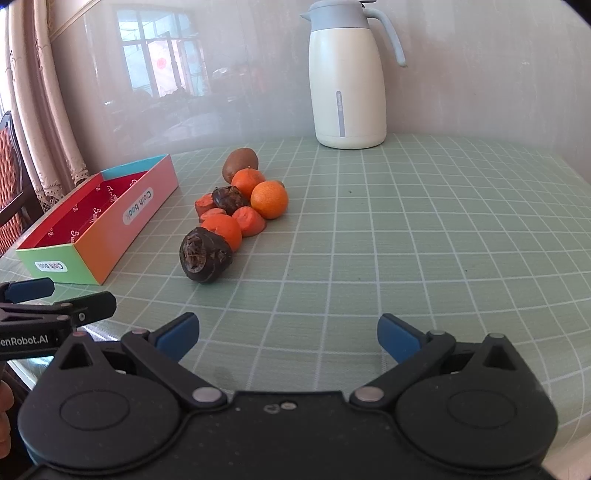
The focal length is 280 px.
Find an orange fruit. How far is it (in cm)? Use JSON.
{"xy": [269, 199], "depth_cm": 26.3}
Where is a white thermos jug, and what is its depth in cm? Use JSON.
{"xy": [347, 89], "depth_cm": 35.5}
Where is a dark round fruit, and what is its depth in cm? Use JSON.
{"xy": [206, 254], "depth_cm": 20.2}
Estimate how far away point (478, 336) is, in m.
0.139
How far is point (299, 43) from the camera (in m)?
0.418
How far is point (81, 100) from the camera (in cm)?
54.0
